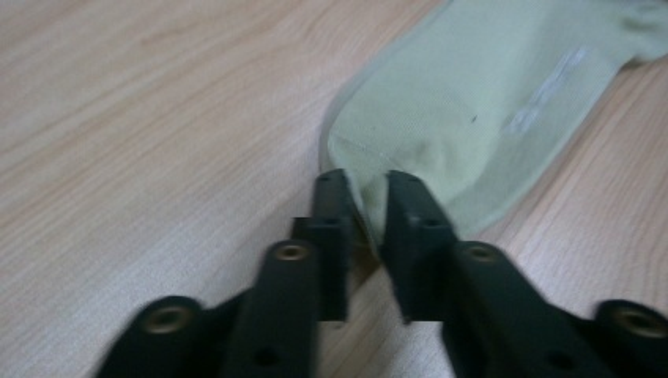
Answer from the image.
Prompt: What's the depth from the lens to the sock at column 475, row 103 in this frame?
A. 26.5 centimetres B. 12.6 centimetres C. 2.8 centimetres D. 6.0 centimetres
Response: B.

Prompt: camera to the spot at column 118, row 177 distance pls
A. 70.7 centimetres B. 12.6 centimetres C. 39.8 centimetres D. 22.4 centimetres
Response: B.

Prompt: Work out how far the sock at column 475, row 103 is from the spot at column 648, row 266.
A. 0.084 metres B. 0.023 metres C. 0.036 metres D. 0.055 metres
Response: A.

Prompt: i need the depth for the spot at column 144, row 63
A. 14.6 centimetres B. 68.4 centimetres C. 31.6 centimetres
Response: A.

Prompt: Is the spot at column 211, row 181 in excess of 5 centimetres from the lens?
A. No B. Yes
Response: B.

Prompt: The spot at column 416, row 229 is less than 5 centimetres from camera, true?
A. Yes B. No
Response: B.

